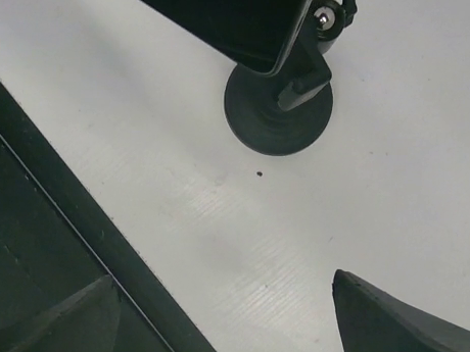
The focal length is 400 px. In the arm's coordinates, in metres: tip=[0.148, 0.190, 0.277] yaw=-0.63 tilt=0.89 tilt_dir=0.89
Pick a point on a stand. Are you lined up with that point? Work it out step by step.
Stand: pixel (276, 126)
Where the gripper would land if it went straight down: (213, 252)
Offset right in the picture ~ 0.063 m
Offset up in the picture ~ 0.129 m
Picture right, in the arm's axes = (cos(yaw), sin(yaw)) = (cos(-0.63), sin(-0.63)) = (0.808, -0.589)
Picture up, in the arm's axes = (-sin(yaw), cos(yaw)) = (0.589, 0.808)
Move = offset right * picture right + offset up * picture up = 0.063 * (0.808, -0.589) + 0.129 * (0.589, 0.808) = (0.127, 0.067) m
New position = tip + move = (0.148, 0.190) + (0.127, 0.067) = (0.275, 0.257) m
Distance to move = sqrt(0.127**2 + 0.067**2) = 0.144 m
Lined up (within 0.02 m)? 0.144 >= 0.02, so no
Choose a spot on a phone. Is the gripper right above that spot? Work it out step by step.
Phone: pixel (251, 21)
Where the gripper would land if it went straight down: (213, 252)
Offset right in the picture ~ 0.006 m
Offset up in the picture ~ 0.080 m
Picture right, in the arm's axes = (cos(yaw), sin(yaw)) = (cos(-0.63), sin(-0.63)) = (0.808, -0.589)
Picture up, in the arm's axes = (-sin(yaw), cos(yaw)) = (0.589, 0.808)
Move = offset right * picture right + offset up * picture up = 0.006 * (0.808, -0.589) + 0.080 * (0.589, 0.808) = (0.052, 0.061) m
New position = tip + move = (0.148, 0.190) + (0.052, 0.061) = (0.200, 0.251) m
Distance to move = sqrt(0.052**2 + 0.061**2) = 0.080 m
Lined up (within 0.02 m)? 0.080 >= 0.02, so no
